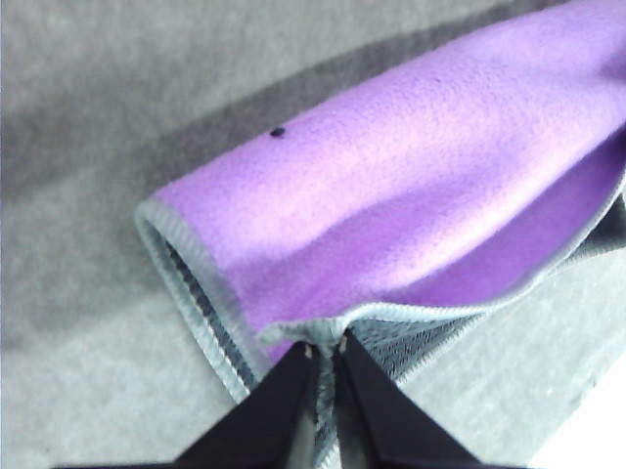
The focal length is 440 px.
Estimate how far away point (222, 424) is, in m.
0.08
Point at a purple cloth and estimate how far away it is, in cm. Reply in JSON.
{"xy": [433, 185], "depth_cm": 15.6}
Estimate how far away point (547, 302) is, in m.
0.28
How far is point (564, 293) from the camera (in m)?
0.29
